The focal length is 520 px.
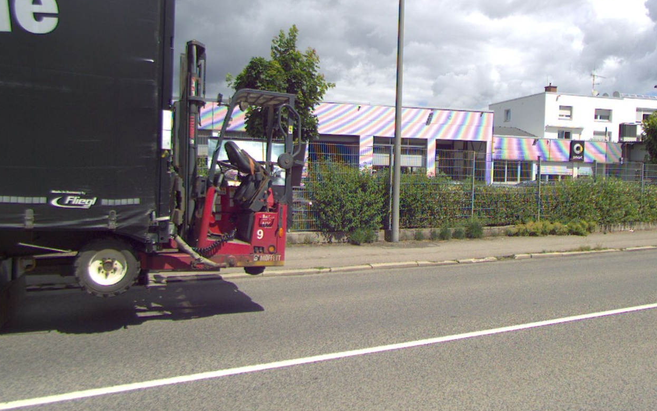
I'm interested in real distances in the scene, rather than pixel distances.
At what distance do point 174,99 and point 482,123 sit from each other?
35.9 metres

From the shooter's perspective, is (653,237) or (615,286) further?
(653,237)

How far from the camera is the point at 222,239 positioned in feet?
18.6

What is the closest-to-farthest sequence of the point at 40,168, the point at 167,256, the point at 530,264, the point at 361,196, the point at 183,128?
the point at 40,168, the point at 167,256, the point at 183,128, the point at 530,264, the point at 361,196

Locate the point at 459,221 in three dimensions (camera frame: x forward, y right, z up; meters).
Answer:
(13.02, 3.36, -0.40)

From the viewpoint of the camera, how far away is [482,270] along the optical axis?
29.1 feet

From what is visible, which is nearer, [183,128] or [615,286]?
[183,128]

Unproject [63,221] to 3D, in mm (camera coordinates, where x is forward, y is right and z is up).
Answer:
(4877, -2382, -131)

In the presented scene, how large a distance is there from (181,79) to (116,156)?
1.46m

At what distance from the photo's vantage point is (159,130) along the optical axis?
5.08m

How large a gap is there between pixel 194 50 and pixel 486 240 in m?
8.48

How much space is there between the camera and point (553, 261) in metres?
10.0

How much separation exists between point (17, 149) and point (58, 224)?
2.33 feet

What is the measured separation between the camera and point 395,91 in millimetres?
11675

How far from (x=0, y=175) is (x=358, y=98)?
33499mm

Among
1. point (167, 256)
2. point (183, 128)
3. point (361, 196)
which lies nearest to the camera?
point (167, 256)

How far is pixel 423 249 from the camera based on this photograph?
35.5 feet

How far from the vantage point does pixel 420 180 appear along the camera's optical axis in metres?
12.6

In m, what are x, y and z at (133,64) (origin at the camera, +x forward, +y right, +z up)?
(4.95, -1.82, 1.27)

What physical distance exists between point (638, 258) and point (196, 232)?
9.26 meters

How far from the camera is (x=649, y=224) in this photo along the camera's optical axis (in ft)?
55.0

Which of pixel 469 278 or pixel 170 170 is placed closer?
pixel 170 170

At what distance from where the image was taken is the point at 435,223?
41.6 ft
